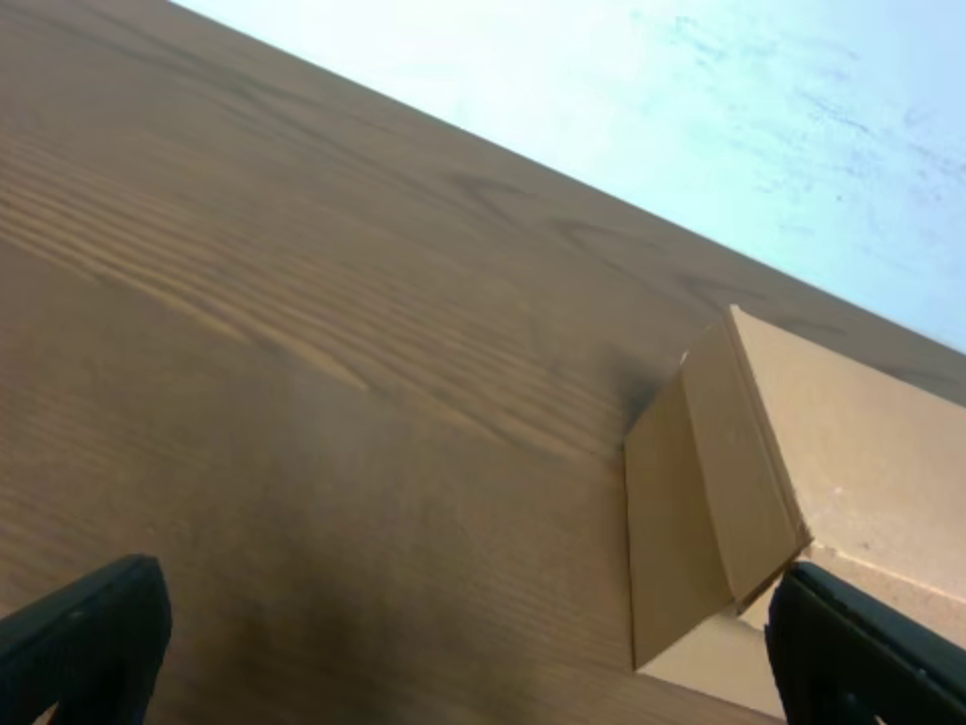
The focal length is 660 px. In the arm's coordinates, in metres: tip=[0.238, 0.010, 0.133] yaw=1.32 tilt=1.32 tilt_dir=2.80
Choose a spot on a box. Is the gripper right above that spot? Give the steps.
Box: pixel (808, 462)
Going straight down, the gripper lands: below the image
Error right in the image ≈ 0.140 m
Error up in the image ≈ 0.098 m
Image right, in the arm's axes = (cos(yaw), sin(yaw)) = (cos(1.32), sin(1.32)) = (0.248, 0.969)
Image up, in the arm's axes = (-sin(yaw), cos(yaw)) = (-0.969, 0.248)
Move = error right × image right + error up × image up = 0.140 × (0.248, 0.969) + 0.098 × (-0.969, 0.248) = (-0.060, 0.160) m
Target = tip + move = (0.238, 0.010) + (-0.060, 0.160) = (0.178, 0.170) m
Distance to move = √((-0.060)² + 0.160²) = 0.171 m
Lined up (within 0.02 m)? 0.171 ≥ 0.02, so no
